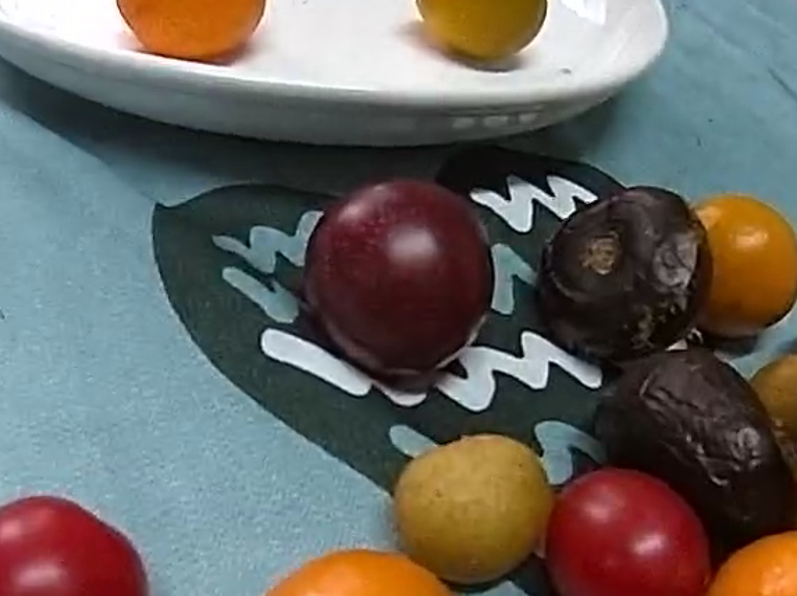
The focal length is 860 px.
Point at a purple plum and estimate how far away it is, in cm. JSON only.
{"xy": [399, 271], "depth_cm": 15.9}
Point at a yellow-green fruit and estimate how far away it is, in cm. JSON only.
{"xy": [481, 0], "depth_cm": 24.3}
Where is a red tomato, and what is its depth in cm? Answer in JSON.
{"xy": [625, 548], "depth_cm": 13.9}
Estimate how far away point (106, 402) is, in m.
0.160
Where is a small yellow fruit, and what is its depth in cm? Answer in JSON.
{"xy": [472, 506], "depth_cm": 13.9}
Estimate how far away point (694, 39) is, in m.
0.337
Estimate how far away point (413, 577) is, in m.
0.117
